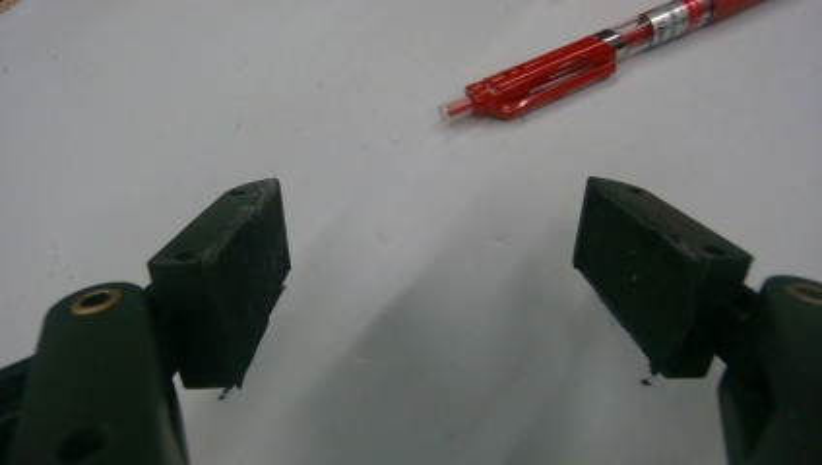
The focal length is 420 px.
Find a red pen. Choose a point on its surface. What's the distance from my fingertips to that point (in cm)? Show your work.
Where the fingertips would meet: pixel (430, 215), depth: about 10.8 cm
Red pen: pixel (590, 59), depth: about 14.0 cm
Ahead = object depth - fingertip depth = 14.0 - 10.8 = 3.2 cm
Right of the fingertips: about 5.5 cm
Down from the fingertips: about -5.4 cm
Total distance = sqrt(ahead^2 + right^2 + down^2) = sqrt(3.2^2 + 5.5^2 + (-5.4)^2) = 8.3 cm
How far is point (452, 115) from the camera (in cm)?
14.5
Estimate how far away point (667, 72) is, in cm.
13.9
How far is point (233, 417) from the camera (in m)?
0.114
